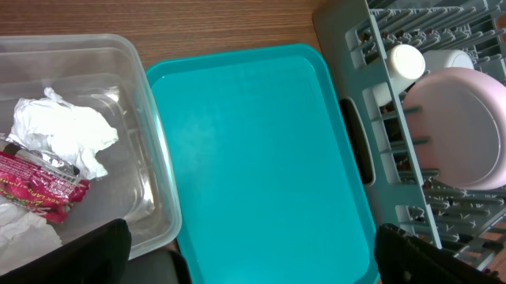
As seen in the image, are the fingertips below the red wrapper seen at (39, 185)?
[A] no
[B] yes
[B] yes
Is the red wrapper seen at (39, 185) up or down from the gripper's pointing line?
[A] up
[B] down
[B] down
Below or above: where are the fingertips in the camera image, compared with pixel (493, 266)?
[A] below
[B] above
[B] above
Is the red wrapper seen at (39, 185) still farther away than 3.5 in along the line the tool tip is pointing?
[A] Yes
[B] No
[A] Yes
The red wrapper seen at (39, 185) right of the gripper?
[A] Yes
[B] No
[B] No
